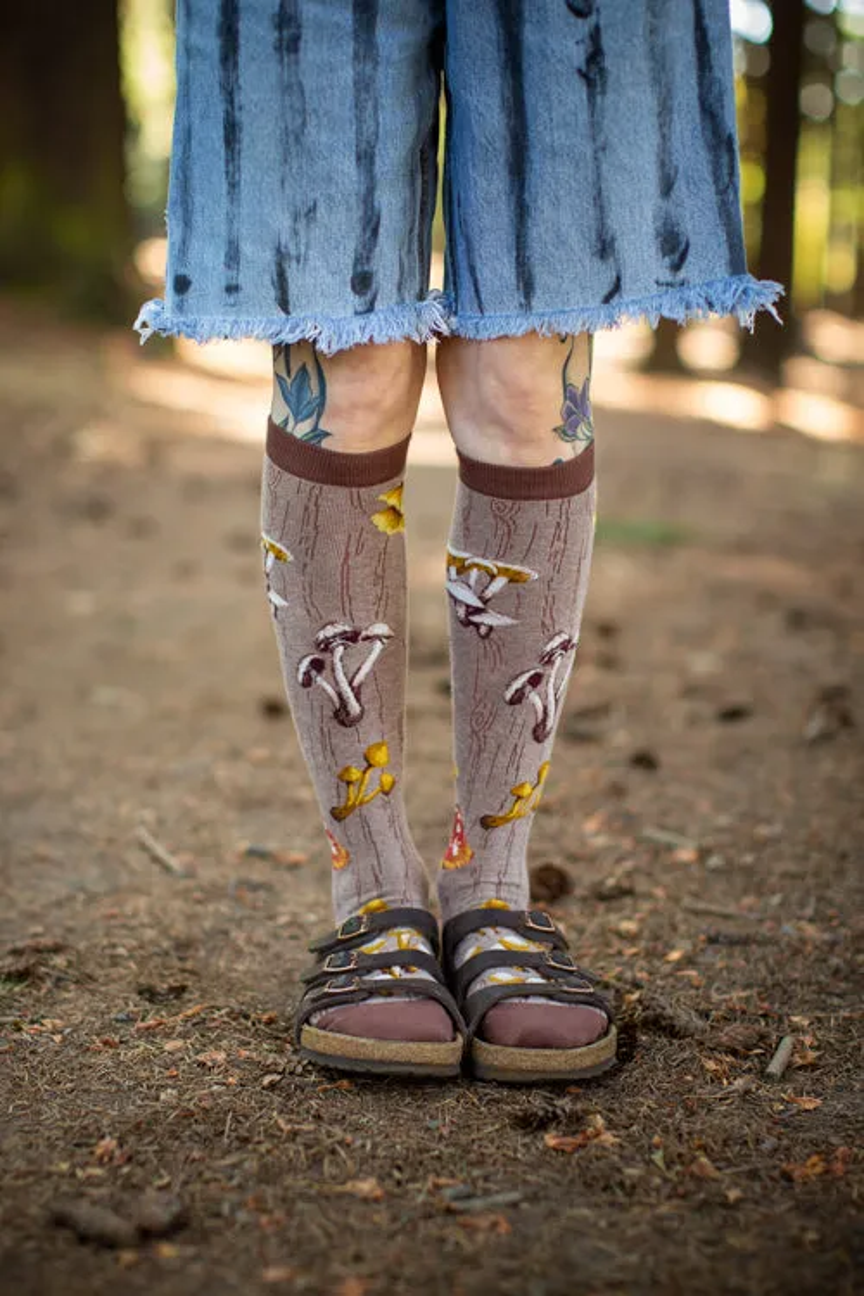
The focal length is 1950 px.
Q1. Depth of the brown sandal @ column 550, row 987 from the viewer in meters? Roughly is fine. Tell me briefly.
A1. 1.3 m or so.

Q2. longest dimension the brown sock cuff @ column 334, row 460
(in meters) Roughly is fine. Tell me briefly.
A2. 0.1 m end to end.

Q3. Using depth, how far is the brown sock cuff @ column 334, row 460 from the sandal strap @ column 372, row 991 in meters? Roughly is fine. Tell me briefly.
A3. Around 0.3 m, point to point.

